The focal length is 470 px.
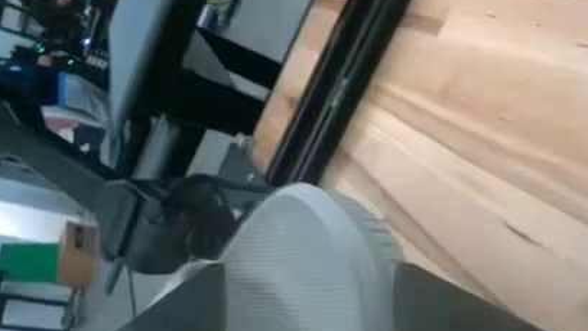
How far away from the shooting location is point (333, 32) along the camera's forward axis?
0.494 meters

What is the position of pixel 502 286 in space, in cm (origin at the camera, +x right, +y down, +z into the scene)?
(12.1, 7.1, 27.4)

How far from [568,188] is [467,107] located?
3.83 inches

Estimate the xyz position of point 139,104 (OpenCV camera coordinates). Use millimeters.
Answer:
(-231, -90, 699)

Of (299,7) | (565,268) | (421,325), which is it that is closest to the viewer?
(421,325)

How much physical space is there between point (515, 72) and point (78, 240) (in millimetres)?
5853

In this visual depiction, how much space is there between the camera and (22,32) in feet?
13.601

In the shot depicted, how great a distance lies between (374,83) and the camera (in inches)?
17.26

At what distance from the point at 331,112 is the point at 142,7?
1.550ft

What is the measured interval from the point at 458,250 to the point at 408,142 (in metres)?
0.103

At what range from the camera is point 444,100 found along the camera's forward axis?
35.9 cm

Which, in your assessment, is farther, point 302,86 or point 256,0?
point 256,0

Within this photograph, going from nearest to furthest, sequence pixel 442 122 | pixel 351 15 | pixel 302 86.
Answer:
1. pixel 442 122
2. pixel 351 15
3. pixel 302 86

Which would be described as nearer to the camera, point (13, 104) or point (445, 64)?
point (445, 64)

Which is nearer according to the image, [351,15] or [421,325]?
[421,325]

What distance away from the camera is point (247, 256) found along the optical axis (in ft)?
0.515

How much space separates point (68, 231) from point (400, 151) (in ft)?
18.995

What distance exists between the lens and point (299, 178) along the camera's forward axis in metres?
0.474

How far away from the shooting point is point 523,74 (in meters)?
0.308

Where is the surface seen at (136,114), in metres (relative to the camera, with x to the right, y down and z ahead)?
(-0.238, -0.076, 0.706)

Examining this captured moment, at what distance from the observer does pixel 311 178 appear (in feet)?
1.537

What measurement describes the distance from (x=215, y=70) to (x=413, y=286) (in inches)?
29.70

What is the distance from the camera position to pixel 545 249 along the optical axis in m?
0.261
